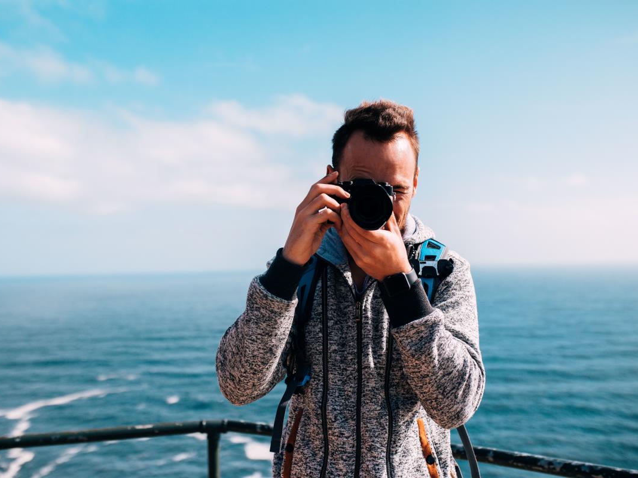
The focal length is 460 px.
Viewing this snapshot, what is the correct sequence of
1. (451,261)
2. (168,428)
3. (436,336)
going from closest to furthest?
(436,336), (451,261), (168,428)

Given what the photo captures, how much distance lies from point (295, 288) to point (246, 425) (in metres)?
1.26

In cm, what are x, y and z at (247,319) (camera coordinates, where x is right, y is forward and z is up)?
(-23, 146, -26)

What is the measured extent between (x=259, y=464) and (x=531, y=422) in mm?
23354

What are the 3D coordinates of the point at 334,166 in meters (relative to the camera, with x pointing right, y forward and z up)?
(0.06, 1.79, 0.28)

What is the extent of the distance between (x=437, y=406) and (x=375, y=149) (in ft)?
2.88

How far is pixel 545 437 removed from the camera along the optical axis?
36313 millimetres

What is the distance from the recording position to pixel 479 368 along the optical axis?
151cm

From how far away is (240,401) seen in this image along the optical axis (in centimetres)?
163

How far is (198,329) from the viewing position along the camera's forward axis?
74.6 meters

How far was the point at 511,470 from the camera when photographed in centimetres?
2997

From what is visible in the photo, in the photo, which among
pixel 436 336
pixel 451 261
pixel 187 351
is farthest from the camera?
pixel 187 351

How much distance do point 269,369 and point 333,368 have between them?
0.71 ft

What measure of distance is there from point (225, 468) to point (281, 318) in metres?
32.5

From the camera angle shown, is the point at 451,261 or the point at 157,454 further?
the point at 157,454

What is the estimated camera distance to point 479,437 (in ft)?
116

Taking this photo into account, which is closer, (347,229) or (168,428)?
(347,229)

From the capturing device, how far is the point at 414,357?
1355mm

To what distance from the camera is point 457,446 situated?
2.00 m

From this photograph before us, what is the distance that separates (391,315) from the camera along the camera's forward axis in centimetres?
140

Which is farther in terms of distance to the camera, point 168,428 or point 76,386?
point 76,386

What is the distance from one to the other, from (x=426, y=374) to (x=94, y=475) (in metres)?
34.4

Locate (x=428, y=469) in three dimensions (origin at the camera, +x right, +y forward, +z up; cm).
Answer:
(36, 152, -77)
